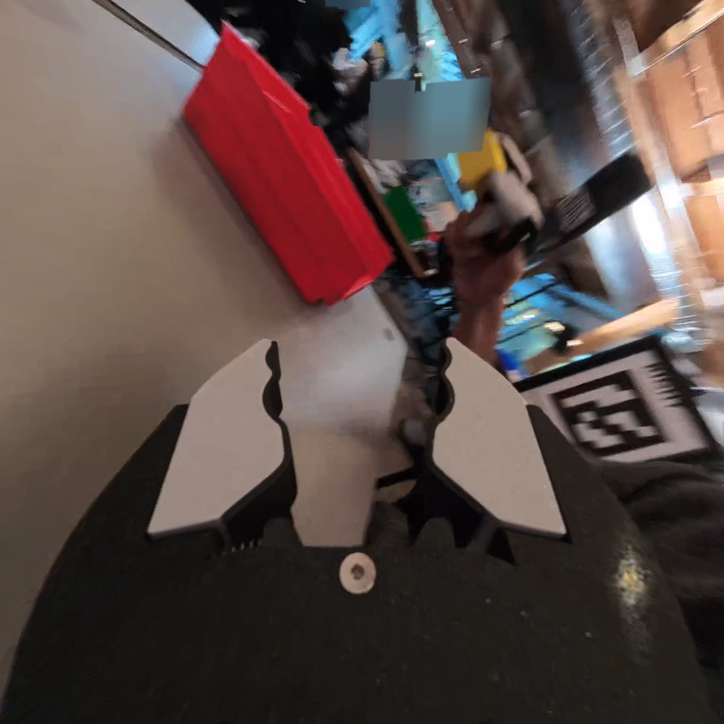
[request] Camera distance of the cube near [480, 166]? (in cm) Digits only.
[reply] 24.8
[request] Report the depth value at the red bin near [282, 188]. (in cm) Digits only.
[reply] 35.1
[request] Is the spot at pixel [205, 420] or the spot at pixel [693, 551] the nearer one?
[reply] spot at pixel [205, 420]
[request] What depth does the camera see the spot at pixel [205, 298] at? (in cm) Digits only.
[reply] 25.9
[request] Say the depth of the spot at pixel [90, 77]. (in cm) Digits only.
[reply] 25.8
